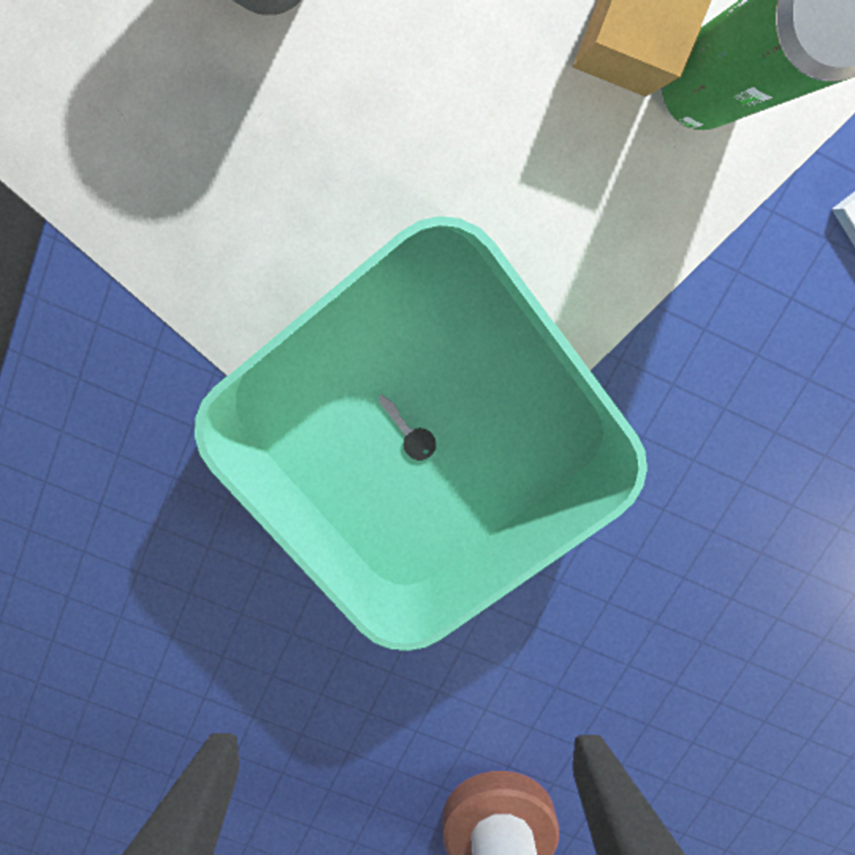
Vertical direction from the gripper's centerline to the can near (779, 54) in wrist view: up
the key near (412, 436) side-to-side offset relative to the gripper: 2 mm right
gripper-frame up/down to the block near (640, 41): 177 mm up
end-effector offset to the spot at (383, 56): 15 mm left, 183 mm up, 340 mm forward
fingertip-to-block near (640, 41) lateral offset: 117 mm right
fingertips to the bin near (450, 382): 340 mm
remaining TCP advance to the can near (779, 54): 215 mm
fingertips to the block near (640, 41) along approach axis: 289 mm
